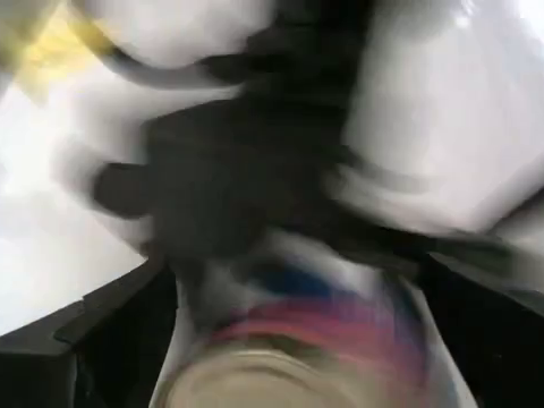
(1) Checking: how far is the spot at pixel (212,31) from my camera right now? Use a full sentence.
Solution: The spot at pixel (212,31) is at a depth of 32.2 centimeters.
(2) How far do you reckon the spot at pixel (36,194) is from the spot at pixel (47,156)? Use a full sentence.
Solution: Taking depth into account, the spot at pixel (36,194) and the spot at pixel (47,156) are 2.9 centimeters apart.
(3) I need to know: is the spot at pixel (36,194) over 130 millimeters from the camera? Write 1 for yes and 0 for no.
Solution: 1
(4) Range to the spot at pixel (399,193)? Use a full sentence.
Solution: From where the picture was taken, the spot at pixel (399,193) is about 25.3 centimeters away.
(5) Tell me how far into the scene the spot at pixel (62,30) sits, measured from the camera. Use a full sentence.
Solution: The range from the camera to the spot at pixel (62,30) is 30.8 centimeters.
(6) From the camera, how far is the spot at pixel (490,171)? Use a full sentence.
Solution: The spot at pixel (490,171) is at a depth of 26.8 centimeters.
